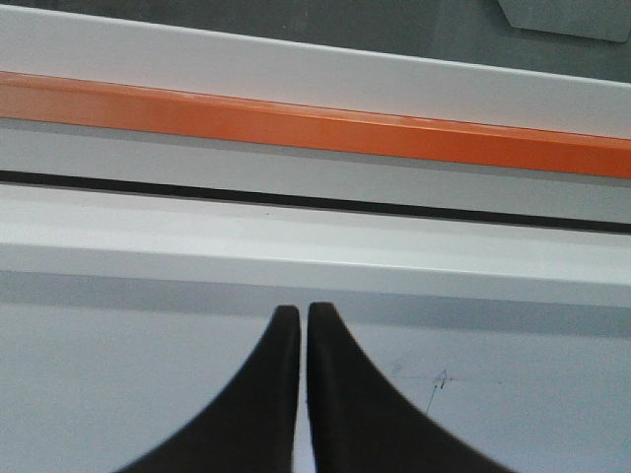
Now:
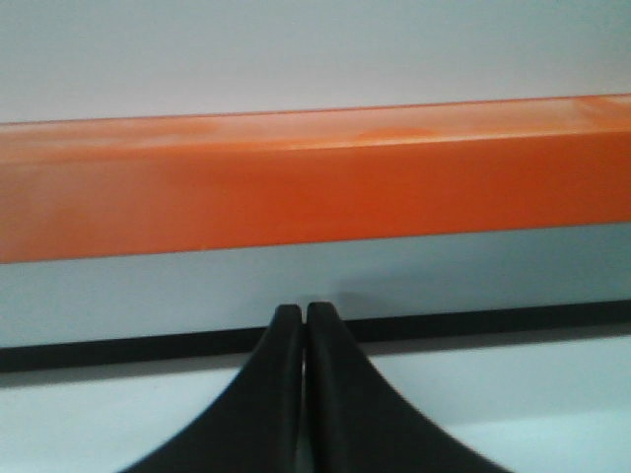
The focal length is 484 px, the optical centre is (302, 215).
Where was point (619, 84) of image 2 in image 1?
[438, 112]
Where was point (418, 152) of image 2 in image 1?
[354, 123]
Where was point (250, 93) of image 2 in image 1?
[297, 93]
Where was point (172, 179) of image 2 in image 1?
[268, 119]
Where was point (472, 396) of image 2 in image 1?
[366, 229]
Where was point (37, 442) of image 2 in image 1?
[193, 217]
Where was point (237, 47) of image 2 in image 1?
[295, 76]
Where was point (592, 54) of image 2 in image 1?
[427, 99]
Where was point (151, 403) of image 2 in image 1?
[236, 213]
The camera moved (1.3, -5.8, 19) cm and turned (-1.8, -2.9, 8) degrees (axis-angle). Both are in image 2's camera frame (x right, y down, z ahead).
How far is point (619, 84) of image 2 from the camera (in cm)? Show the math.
Match in image 1: (438, 112)
Lens distortion: small
With the camera's turn undone = (438, 112) rotated by (1.8, 2.9, -8) degrees = (449, 74)
Parallax in x = 449 - 619 = -170 px
Pixels from centre = 449 - 302 = 147 px
Depth = (focal length * move right - pixels from centre * move ahead) / parallax = (484 * 1.3 - 147 * 19) / (-170) = (629.2 - 2793) / (-170) = -2163.8 / (-170) = 12.7 cm
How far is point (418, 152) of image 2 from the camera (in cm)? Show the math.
Match in image 1: (354, 123)
Lens distortion: small
With the camera's turn undone = (354, 123) rotated by (1.8, 2.9, -8) degrees = (365, 98)
Parallax in y = 98 - 152 = -54 px
Pixels from centre = 98 - 215 = -117 px
Depth = (focal length * move down - pixels from centre * move ahead) / parallax = (484 * (-5.8) - (-117) * 19) / (-54) = (-2807.2 - (-2223)) / (-54) = -584.2 / (-54) = 10.8 cm
